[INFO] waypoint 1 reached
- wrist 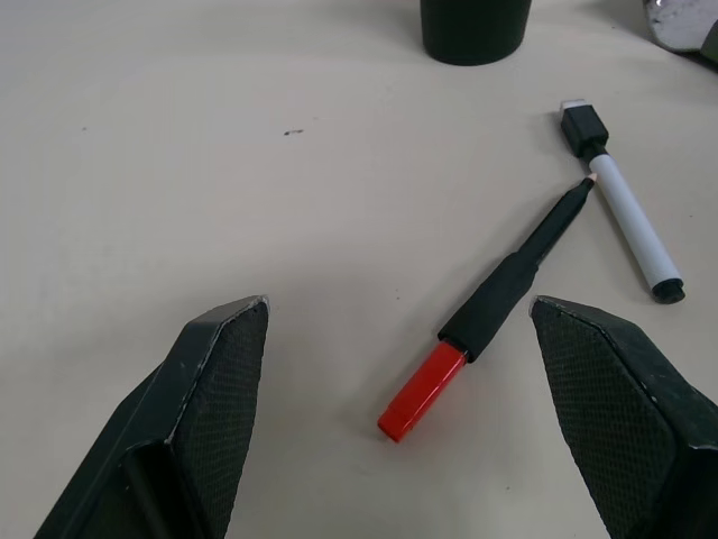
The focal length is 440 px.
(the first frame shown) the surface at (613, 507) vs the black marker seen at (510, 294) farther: the black marker seen at (510, 294)
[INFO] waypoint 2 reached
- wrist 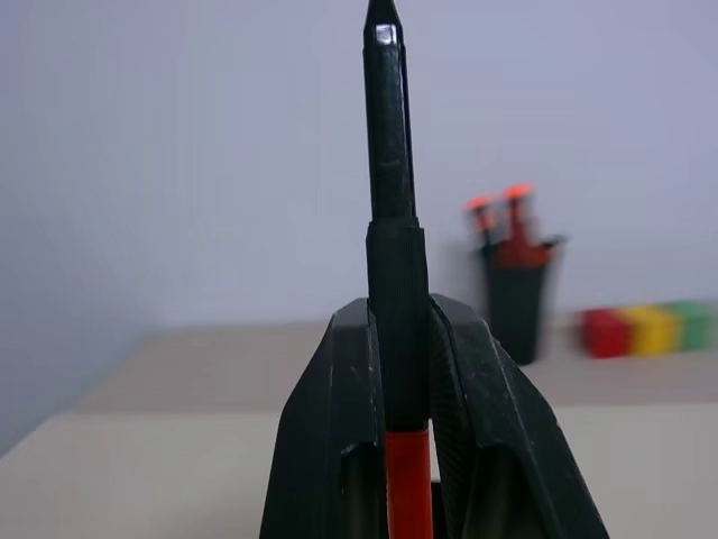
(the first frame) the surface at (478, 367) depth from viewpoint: 14 centimetres
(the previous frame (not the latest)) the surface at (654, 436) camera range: 6 centimetres
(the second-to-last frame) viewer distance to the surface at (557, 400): 9 centimetres
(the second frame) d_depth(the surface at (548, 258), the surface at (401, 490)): 36 centimetres
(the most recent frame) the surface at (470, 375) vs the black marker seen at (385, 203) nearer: the surface at (470, 375)
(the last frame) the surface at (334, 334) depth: 8 centimetres
